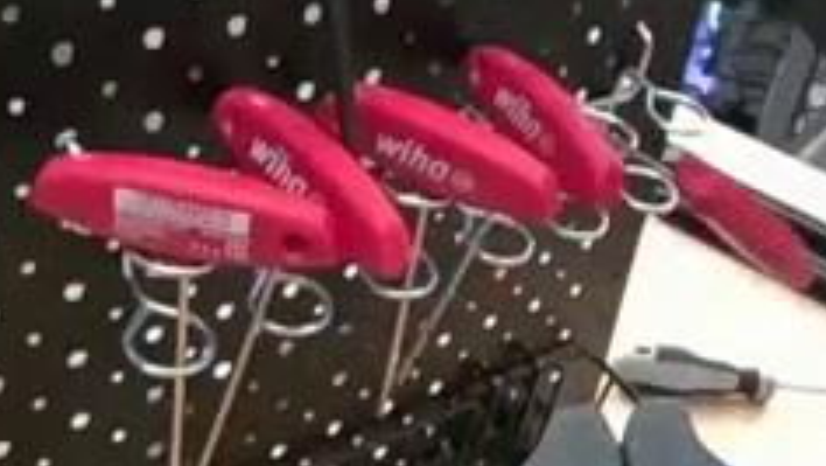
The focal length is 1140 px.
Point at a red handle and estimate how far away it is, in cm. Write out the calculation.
Pixel: (281, 148)
Endpoints: (225, 96), (408, 260)
Size in the image = √((408 − 225)² + (260 − 96)²) = 246 px
Actual size ≈ 6.4 cm
Depth = focal length × actual size / size in the image = 1140 × 6.4 / 246 = 29.7 cm
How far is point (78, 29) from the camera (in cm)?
26.5
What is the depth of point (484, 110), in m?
0.365
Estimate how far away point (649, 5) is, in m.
0.413
